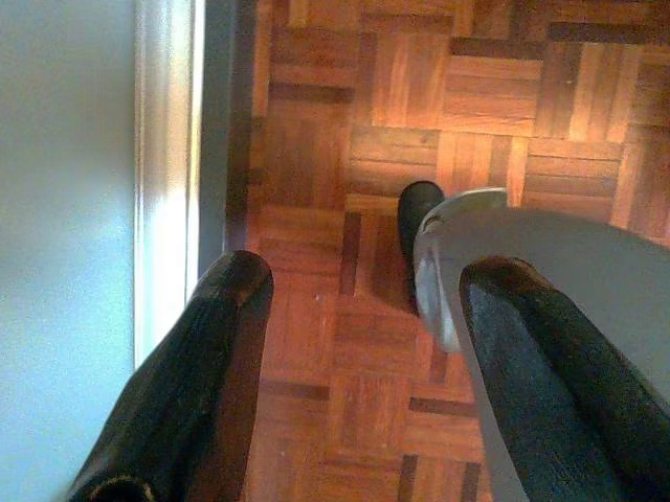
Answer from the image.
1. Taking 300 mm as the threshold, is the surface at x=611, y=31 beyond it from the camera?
yes
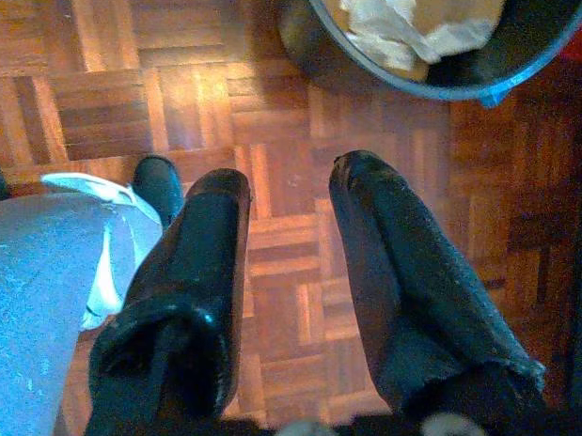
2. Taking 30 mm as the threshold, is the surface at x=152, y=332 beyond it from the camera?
yes
